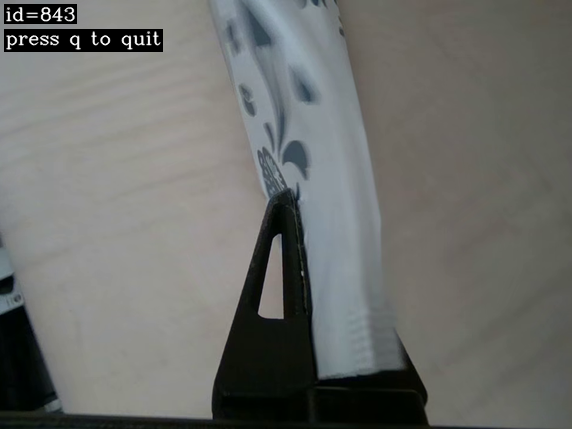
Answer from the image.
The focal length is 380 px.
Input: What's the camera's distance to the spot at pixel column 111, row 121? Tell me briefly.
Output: Roughly 197 mm.
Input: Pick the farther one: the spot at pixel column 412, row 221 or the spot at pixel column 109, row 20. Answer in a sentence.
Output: The spot at pixel column 109, row 20 is the more distant one.
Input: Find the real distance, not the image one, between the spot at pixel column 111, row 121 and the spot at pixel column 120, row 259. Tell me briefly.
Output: Approximately 75 mm.
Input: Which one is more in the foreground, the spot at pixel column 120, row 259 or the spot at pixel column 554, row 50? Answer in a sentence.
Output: The spot at pixel column 120, row 259 sits closer.
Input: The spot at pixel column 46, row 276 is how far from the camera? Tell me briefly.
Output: Approximately 170 mm.
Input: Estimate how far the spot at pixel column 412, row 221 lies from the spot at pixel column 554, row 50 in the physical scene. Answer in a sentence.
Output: They're about 124 mm apart.
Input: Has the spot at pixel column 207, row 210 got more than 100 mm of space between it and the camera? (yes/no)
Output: Yes
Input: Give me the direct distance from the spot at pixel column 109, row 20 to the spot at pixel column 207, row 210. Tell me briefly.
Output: Close to 131 mm.
